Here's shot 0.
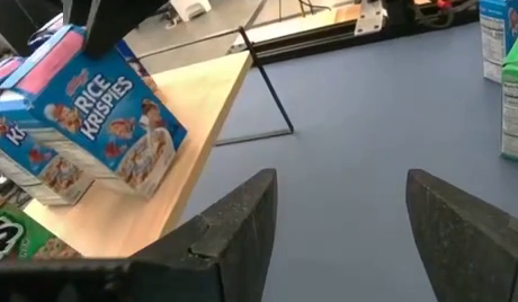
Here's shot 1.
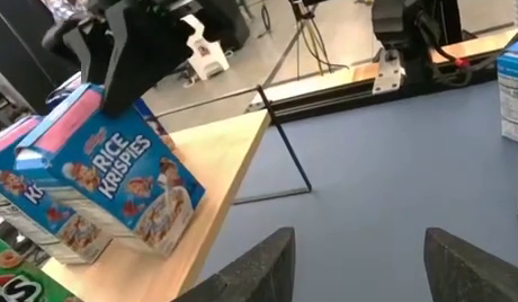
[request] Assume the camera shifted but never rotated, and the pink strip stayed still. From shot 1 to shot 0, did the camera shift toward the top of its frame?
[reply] No
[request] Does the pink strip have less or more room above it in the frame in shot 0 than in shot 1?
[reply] Less
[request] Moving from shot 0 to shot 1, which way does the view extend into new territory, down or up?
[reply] Up
